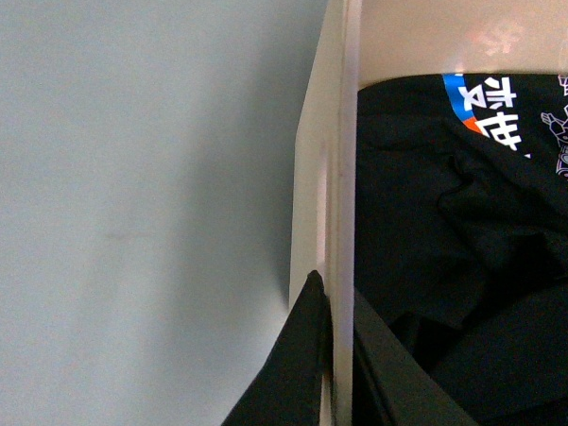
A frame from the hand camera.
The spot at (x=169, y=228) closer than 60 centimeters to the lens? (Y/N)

Y

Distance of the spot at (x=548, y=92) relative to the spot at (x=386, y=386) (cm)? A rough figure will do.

28 centimeters

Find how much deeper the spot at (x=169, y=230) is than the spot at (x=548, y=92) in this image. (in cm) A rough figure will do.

10 centimeters

